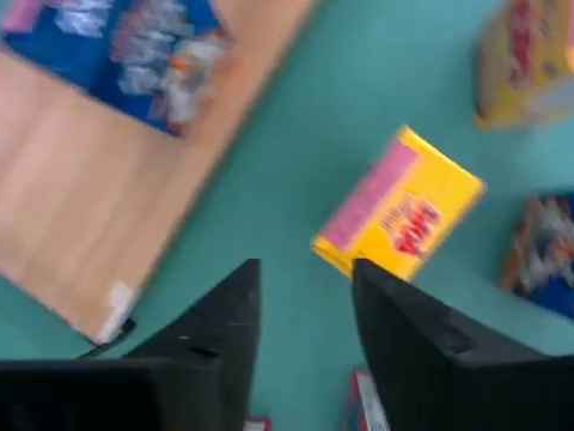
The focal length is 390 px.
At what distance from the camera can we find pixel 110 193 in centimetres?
28.0

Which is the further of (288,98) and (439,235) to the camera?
(288,98)

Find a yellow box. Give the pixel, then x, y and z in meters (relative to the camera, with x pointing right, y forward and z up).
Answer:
[401,222], at (0.052, 0.179, -0.003)

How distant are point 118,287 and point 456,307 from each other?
24.9 centimetres

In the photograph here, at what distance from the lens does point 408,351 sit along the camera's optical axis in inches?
2.83

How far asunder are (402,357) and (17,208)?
311 mm

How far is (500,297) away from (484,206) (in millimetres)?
68

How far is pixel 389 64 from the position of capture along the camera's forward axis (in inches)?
11.76

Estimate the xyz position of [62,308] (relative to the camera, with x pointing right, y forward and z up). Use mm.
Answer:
(-166, 282, -69)

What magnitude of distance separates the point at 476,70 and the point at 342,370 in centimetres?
24.8

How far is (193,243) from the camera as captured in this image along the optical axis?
12.43 inches

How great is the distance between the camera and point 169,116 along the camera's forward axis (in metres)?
0.219

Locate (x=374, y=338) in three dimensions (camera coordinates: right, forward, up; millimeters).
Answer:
(20, 88, -28)

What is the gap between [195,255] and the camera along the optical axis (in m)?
0.316

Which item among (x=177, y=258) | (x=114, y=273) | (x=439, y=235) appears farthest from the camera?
(x=177, y=258)

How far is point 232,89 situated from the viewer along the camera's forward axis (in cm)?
27.0

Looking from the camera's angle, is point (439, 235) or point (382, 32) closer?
point (439, 235)

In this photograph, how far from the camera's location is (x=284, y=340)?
1.013 feet
